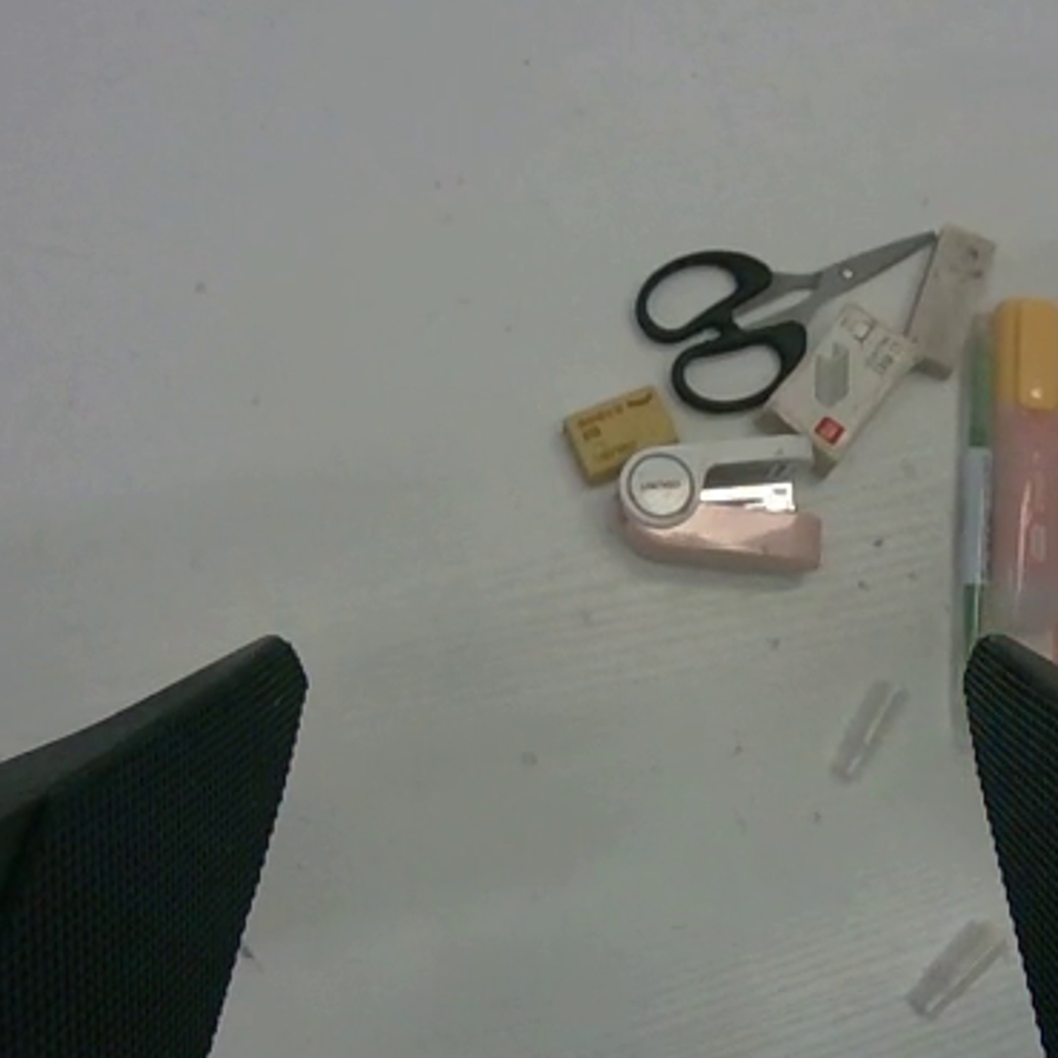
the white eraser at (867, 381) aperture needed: 29 mm.
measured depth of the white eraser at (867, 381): 374 mm.
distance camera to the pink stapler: 348 mm.
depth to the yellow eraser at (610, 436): 360 mm.
